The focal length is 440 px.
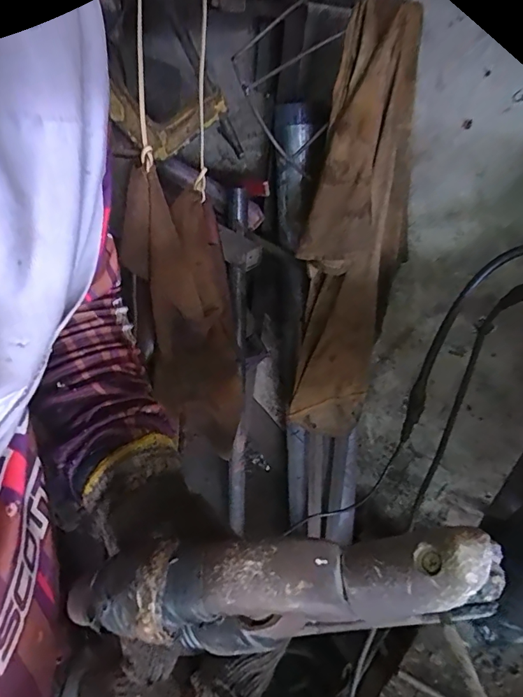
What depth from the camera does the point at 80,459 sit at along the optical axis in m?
0.294

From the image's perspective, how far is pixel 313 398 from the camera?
900mm

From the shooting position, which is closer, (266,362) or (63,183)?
(63,183)

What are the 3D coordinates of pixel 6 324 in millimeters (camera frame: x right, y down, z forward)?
(-101, -10, 175)

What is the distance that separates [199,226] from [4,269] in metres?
0.456

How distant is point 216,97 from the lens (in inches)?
23.49

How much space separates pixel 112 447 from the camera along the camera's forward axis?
28.8cm

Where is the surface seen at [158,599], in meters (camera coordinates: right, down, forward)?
(-0.038, 0.093, 0.166)

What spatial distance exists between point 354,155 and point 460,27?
211 millimetres

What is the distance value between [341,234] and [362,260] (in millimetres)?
53

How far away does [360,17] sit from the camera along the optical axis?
0.538 m

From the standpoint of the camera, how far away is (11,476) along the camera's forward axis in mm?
219

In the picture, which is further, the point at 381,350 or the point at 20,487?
the point at 381,350

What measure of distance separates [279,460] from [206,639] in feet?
3.843

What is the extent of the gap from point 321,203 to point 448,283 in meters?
0.285

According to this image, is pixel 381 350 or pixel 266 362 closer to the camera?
pixel 381 350

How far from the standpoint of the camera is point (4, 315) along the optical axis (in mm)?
175

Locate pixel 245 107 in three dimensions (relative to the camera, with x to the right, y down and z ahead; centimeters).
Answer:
(-3.4, -52.4, 95.8)

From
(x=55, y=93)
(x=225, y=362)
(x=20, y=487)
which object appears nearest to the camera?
(x=55, y=93)

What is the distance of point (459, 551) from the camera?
14.3cm

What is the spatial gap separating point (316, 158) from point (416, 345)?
428mm

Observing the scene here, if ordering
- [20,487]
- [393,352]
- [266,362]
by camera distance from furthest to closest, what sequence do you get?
[266,362], [393,352], [20,487]

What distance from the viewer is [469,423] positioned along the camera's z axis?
3.037ft
